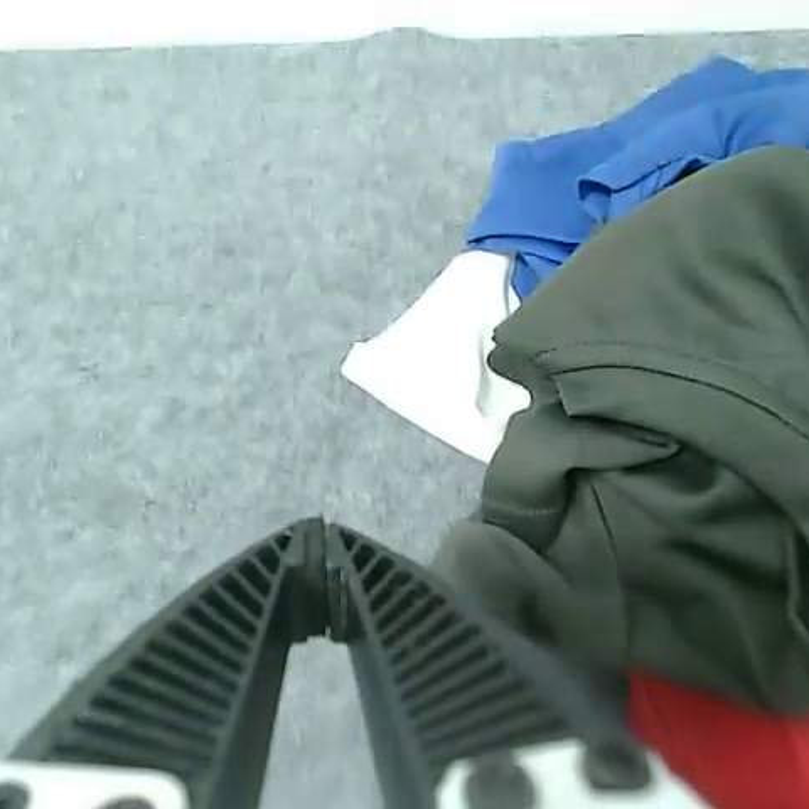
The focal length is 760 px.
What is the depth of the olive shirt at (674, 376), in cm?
22.3
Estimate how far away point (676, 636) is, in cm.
21.6
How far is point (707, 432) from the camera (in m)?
0.21
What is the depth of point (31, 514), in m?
0.30
